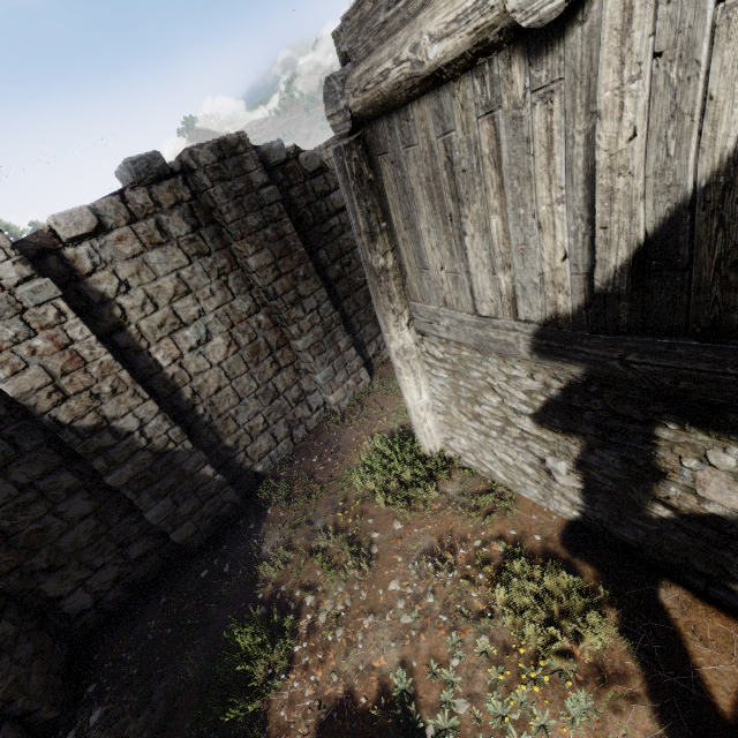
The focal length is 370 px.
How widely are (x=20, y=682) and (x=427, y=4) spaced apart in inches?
352

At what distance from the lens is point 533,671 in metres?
3.55

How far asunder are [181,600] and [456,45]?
8052 mm

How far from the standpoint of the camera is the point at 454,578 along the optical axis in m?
4.71

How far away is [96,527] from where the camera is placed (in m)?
6.38

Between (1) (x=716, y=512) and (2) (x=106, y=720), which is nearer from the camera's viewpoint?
(1) (x=716, y=512)

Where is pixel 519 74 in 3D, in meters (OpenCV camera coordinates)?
(1.00, -1.95, 2.44)

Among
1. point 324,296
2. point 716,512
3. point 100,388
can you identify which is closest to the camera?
point 716,512

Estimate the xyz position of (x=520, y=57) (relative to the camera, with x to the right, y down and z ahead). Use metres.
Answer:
(0.98, -2.02, 2.38)

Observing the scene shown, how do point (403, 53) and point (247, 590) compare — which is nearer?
point (403, 53)

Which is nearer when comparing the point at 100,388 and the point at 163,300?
the point at 100,388

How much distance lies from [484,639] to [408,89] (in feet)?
17.8

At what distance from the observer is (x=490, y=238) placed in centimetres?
329

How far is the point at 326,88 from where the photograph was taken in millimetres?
3939

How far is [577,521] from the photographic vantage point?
457cm

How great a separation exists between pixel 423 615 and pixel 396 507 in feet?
5.16

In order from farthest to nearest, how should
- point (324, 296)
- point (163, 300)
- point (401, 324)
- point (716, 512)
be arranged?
point (324, 296) > point (163, 300) > point (401, 324) > point (716, 512)

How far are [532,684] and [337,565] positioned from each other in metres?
2.90

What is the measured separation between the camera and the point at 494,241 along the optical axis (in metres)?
3.28

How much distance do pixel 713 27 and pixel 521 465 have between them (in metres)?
4.25

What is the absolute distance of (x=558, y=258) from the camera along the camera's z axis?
9.34 feet

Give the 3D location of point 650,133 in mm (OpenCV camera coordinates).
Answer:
(1571, -1314, 2057)

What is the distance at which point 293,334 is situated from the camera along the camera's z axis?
8234mm
